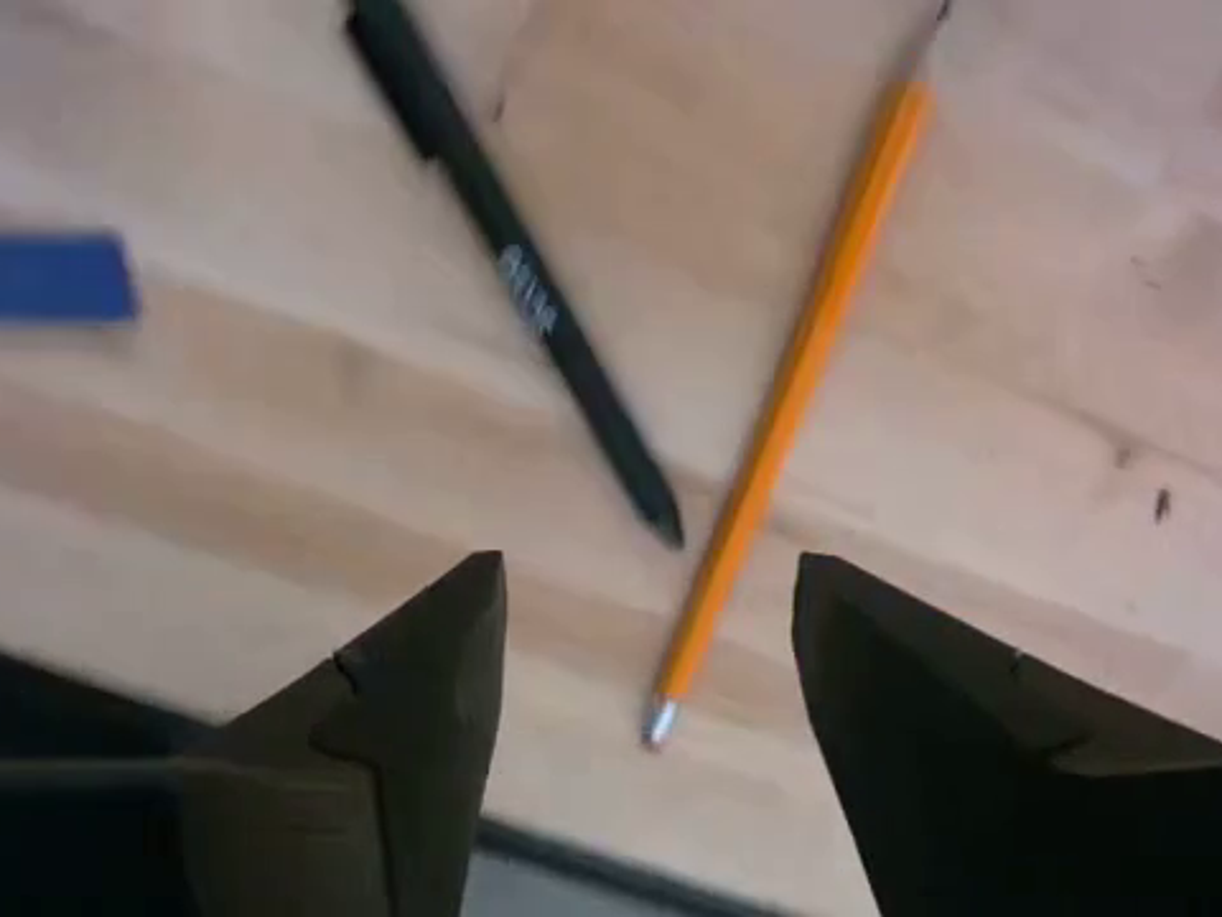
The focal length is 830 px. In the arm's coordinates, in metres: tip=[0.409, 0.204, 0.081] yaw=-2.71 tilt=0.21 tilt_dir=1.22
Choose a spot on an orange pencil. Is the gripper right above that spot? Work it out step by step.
Orange pencil: at (798, 383)
Going straight down, the gripper lands at: (693, 346)
Error right in the image ≈ 0.023 m
Error up in the image ≈ -0.005 m
Image right, in the arm's axes = (cos(yaw), sin(yaw)) = (cos(-2.71), sin(-2.71)) = (-0.908, -0.418)
Image up, in the arm's axes = (-sin(yaw), cos(yaw)) = (0.418, -0.908)
Move = error right × image right + error up × image up = 0.023 × (-0.908, -0.418) + (-0.005) × (0.418, -0.908) = (-0.023, -0.005) m
New position = tip + move = (0.409, 0.204) + (-0.023, -0.005) = (0.386, 0.199) m
Distance to move = √((-0.023)² + (-0.005)²) = 0.024 m
Lined up (within 0.02 m)? 0.024 ≥ 0.02, so no
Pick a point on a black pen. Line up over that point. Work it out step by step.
Black pen: at (515, 281)
Going straight down, the gripper lands at: (693, 346)
Error right in the image ≈ -0.038 m
Error up in the image ≈ 0.016 m
Image right, in the arm's axes = (cos(yaw), sin(yaw)) = (cos(-2.71), sin(-2.71)) = (-0.908, -0.418)
Image up, in the arm's axes = (-sin(yaw), cos(yaw)) = (0.418, -0.908)
Move = error right × image right + error up × image up = -0.038 × (-0.908, -0.418) + 0.016 × (0.418, -0.908) = (0.041, 0.001) m
New position = tip + move = (0.409, 0.204) + (0.041, 0.001) = (0.450, 0.205) m
Distance to move = √(0.041² + 0.001²) = 0.041 m
Already lined up (within 0.02 m)? 0.041 ≥ 0.02, so no
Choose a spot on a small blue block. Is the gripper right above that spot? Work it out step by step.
Small blue block: at (19, 276)
Going straight down, the gripper lands at: (693, 346)
Error right in the image ≈ -0.158 m
Error up in the image ≈ 0.011 m
Image right, in the arm's axes = (cos(yaw), sin(yaw)) = (cos(-2.71), sin(-2.71)) = (-0.908, -0.418)
Image up, in the arm's axes = (-sin(yaw), cos(yaw)) = (0.418, -0.908)
Move = error right × image right + error up × image up = -0.158 × (-0.908, -0.418) + 0.011 × (0.418, -0.908) = (0.148, 0.056) m
New position = tip + move = (0.409, 0.204) + (0.148, 0.056) = (0.557, 0.260) m
Distance to move = √(0.148² + 0.056²) = 0.158 m
Lined up (within 0.02 m)? 0.158 ≥ 0.02, so no
